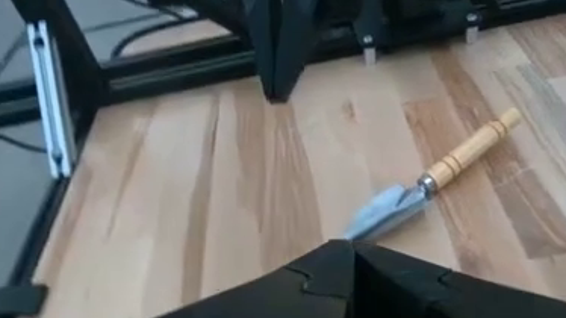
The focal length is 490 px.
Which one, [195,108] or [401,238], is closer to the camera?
[401,238]

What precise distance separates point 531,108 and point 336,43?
20.7 cm

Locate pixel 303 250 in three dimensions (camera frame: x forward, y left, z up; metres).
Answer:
(0.352, -0.015, -0.066)

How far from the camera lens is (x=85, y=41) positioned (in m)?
0.527

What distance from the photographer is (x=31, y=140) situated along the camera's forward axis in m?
0.544

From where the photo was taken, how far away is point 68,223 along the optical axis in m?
0.429

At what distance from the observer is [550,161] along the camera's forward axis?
36.3 cm

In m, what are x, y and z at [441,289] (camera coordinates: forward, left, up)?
(0.067, -0.022, -0.018)

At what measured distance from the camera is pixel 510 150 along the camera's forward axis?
38.0 centimetres

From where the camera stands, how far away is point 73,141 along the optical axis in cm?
50.3

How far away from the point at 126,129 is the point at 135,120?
15mm

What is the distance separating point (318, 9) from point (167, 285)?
0.740 ft

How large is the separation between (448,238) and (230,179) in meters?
0.188

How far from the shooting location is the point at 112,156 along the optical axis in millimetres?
490

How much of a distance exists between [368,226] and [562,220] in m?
0.131

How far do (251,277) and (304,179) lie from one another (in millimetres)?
100

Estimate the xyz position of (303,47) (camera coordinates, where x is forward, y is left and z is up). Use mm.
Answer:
(229, -10, 51)

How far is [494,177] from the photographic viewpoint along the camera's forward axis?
1.191ft

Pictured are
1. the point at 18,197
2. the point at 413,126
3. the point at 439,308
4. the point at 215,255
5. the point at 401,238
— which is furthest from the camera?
the point at 18,197

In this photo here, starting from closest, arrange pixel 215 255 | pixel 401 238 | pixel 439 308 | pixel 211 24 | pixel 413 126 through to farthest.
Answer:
pixel 439 308
pixel 401 238
pixel 215 255
pixel 413 126
pixel 211 24

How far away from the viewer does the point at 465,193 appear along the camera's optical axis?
35.9 centimetres

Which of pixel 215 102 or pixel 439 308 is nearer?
pixel 439 308

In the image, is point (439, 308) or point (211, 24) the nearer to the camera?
point (439, 308)
